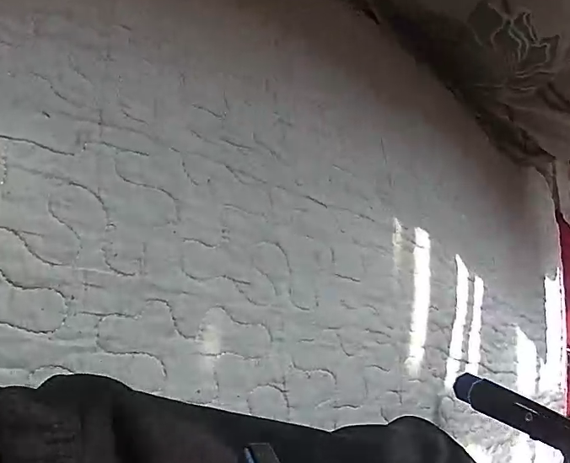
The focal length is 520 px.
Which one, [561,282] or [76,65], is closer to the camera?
[76,65]

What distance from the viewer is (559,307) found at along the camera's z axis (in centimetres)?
64.8

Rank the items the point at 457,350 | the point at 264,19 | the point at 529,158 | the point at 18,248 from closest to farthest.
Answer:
the point at 18,248 → the point at 264,19 → the point at 457,350 → the point at 529,158

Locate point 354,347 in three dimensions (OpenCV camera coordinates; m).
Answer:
(0.037, 0.058, 0.264)

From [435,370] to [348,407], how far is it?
0.108 metres

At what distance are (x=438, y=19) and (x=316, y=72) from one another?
17.7 centimetres

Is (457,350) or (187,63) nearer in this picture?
(187,63)

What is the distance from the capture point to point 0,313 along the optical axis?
0.141 m

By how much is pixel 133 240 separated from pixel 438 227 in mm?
257

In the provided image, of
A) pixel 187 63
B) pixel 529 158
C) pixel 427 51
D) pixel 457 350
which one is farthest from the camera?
pixel 529 158

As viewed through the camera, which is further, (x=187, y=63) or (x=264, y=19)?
(x=264, y=19)

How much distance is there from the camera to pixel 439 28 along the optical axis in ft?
1.397

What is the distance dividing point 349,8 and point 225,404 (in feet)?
1.084

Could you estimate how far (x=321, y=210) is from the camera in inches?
10.77

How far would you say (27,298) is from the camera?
0.149 metres

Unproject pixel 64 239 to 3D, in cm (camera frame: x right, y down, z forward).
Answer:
(-7.4, 0.1, 16.5)

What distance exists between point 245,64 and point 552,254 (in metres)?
0.581

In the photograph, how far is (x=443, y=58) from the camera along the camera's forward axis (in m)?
0.471

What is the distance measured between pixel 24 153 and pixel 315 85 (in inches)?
7.56

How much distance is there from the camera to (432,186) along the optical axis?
0.388 meters

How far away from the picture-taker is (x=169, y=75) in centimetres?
22.4

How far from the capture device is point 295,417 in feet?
0.730

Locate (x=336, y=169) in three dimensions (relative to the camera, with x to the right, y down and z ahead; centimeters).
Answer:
(3.0, -3.5, 29.5)
